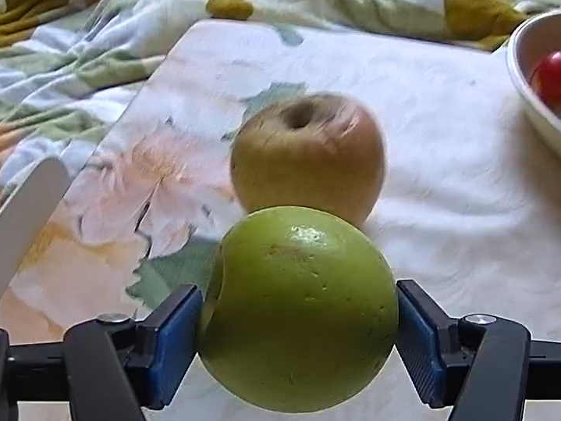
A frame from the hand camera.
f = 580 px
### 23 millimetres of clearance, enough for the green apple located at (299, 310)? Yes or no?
No

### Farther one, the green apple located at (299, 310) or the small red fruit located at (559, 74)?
The small red fruit

